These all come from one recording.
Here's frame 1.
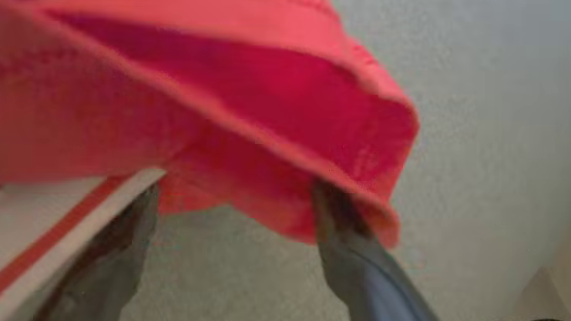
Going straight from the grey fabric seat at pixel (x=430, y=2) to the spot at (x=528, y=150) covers 5.5 inches.
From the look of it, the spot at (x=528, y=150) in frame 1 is 12.7 inches from the camera.
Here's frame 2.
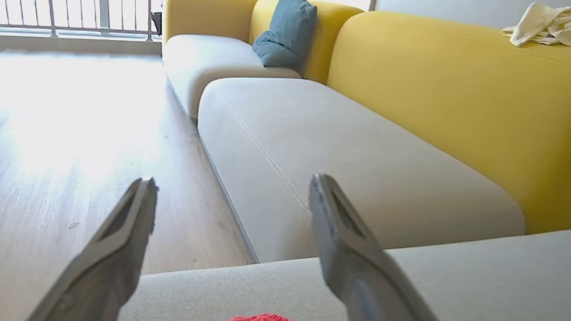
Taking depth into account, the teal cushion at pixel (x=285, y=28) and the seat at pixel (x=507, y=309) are 57.6 inches apart.
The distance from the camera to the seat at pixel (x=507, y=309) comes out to 21.8 inches.
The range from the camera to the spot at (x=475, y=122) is 40.6 inches.
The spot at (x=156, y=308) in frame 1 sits 6.4 inches from the camera.
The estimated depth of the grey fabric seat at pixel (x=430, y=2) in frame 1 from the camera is 12.2 inches.
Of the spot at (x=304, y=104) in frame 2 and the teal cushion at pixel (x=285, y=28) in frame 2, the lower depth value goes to the spot at (x=304, y=104) in frame 2.
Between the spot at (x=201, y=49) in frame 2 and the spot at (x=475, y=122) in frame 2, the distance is 54.5 inches.
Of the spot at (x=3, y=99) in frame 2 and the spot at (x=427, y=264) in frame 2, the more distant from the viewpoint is the spot at (x=3, y=99) in frame 2.
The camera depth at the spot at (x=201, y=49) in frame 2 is 76.5 inches.
